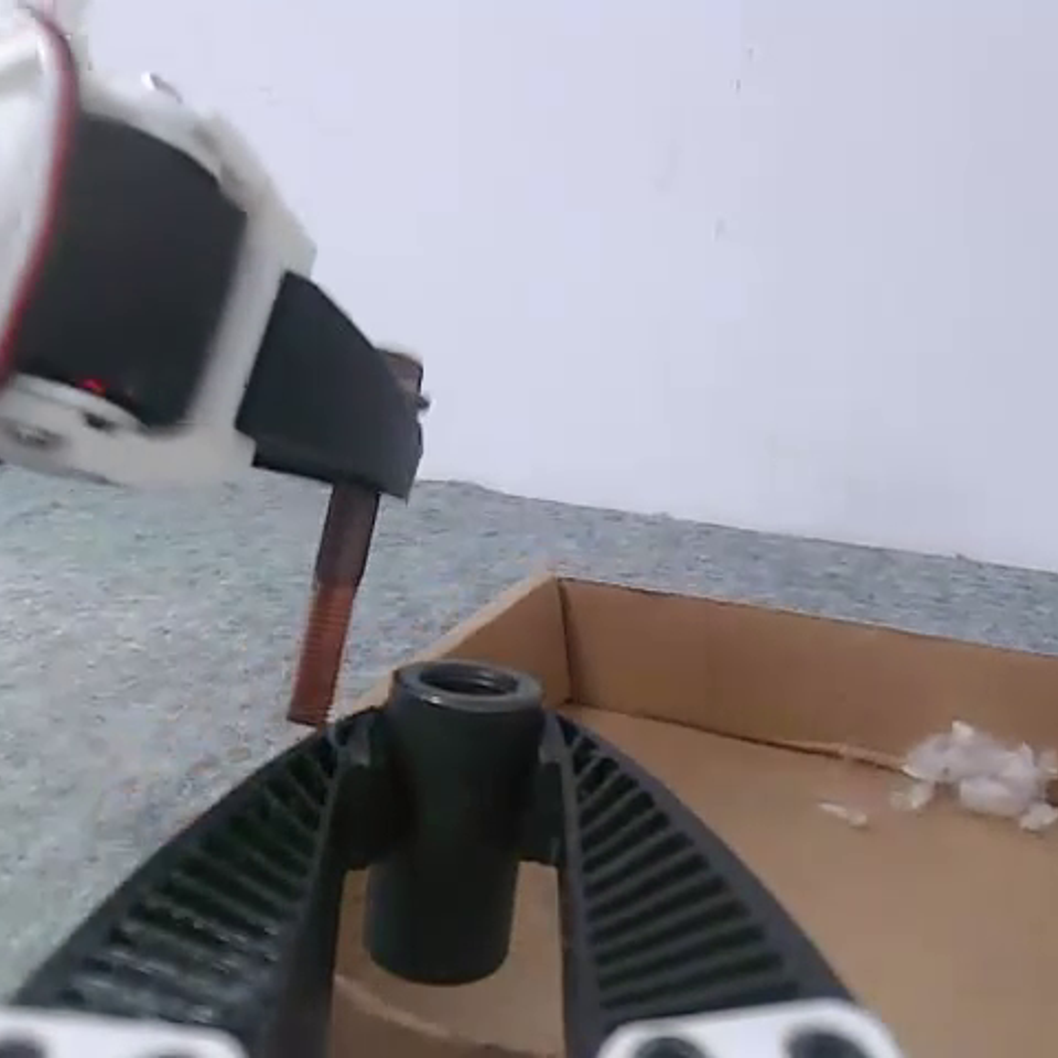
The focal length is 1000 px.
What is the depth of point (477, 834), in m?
0.11
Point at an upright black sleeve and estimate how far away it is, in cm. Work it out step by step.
Location: (446, 827)
Opposite edges: (431, 984), (470, 660)
Apparent size = sqrt((470 - 431)**2 + (984 - 660)**2) = 326 px
Actual size ~ 3.7 cm
Distance from the camera = focal length * actual size / apparent size = 1000 * 3.7 / 326 = 11.3 cm
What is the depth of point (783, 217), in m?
0.37
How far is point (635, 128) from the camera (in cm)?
38.2
